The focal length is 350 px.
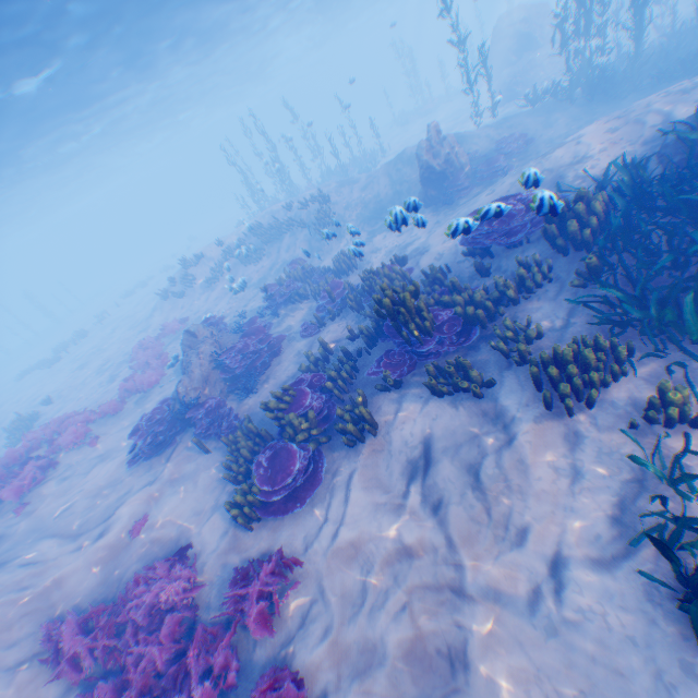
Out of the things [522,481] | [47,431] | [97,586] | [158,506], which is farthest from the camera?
[47,431]

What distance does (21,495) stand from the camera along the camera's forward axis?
34.6 ft

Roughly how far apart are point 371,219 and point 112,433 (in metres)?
14.7

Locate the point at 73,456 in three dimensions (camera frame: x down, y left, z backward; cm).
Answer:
(368, 944, -1196)

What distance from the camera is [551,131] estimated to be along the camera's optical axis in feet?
49.3

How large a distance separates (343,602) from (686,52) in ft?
77.0

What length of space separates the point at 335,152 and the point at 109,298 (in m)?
36.4

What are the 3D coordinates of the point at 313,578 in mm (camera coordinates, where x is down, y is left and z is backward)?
(3795, 586, -5770)

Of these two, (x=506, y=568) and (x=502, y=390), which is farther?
(x=502, y=390)

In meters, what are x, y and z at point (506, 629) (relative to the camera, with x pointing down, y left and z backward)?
(3.40, -1.91, -4.23)

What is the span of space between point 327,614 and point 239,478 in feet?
12.1

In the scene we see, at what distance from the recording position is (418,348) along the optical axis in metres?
7.62

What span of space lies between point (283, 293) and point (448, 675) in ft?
41.4

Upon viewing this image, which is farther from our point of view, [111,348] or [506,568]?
[111,348]

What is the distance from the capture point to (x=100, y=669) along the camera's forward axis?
6.08 meters

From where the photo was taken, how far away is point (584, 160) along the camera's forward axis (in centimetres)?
896

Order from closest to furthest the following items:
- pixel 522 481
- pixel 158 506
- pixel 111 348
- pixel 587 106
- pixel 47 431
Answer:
1. pixel 522 481
2. pixel 158 506
3. pixel 47 431
4. pixel 587 106
5. pixel 111 348

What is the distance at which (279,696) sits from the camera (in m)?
4.48

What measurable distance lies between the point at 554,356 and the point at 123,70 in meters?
29.4

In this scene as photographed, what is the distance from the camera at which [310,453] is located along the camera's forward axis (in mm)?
7516

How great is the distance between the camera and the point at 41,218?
55031 mm

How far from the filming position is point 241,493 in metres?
7.11
